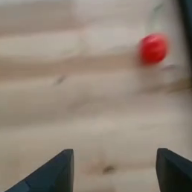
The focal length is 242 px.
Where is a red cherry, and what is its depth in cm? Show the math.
Location: (154, 48)
Edges: (153, 34), (153, 64)
Size in the image = 64 - 34 = 30 px
Real size ≈ 2.7 cm
Depth = focal length × real size / size in the image = 242 × 2.7 / 30 = 21.8 cm
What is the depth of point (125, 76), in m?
0.225
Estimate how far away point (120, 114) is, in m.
0.218
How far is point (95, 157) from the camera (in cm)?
21.0
